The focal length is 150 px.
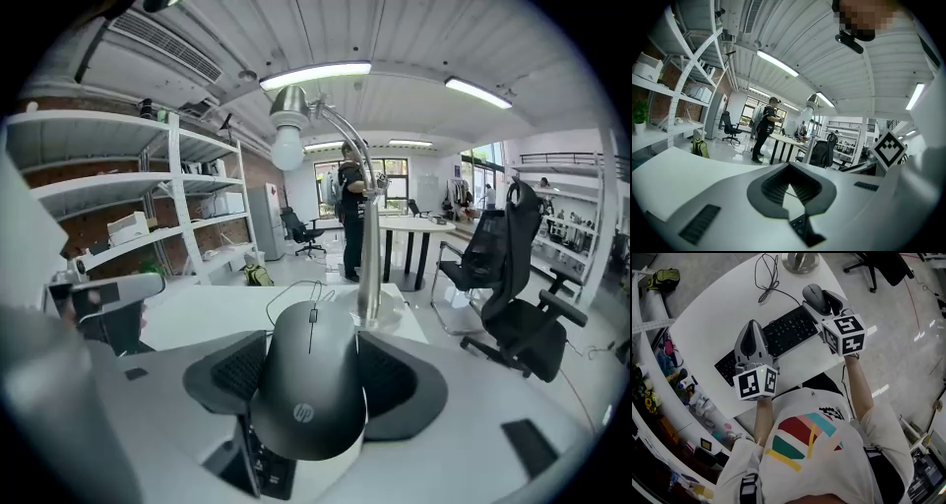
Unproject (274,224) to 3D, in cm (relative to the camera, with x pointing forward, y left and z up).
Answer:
(267.5, 74.1, 59.5)

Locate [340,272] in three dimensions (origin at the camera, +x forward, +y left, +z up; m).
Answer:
(2.165, -0.400, -0.227)

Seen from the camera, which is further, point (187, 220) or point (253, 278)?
point (253, 278)

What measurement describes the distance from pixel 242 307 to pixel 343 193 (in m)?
1.432

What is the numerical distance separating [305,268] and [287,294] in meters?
1.969

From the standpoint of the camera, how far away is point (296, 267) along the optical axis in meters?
2.428

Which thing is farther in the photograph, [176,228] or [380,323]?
[176,228]

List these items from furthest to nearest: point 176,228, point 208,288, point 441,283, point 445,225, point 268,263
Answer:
point 268,263 → point 441,283 → point 445,225 → point 176,228 → point 208,288

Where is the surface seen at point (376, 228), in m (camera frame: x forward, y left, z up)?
(0.224, -0.100, 0.045)

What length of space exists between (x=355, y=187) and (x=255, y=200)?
6.124 feet

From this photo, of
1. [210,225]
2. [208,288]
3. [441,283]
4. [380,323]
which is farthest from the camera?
[210,225]

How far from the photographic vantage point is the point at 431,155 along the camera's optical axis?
376.7 cm

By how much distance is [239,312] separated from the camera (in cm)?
35.1

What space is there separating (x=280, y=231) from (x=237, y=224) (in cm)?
86.6

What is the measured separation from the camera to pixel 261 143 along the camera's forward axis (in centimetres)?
250.0

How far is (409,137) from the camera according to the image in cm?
274.0

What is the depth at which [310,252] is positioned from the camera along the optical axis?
120.38 inches

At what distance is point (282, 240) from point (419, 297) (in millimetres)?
2615

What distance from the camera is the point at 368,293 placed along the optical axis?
0.257 m

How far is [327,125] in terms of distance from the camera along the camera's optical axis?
106.31 inches

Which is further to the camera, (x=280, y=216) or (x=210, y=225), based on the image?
(x=280, y=216)

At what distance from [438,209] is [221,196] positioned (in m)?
6.374

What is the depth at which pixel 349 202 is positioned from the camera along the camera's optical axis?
1463 millimetres
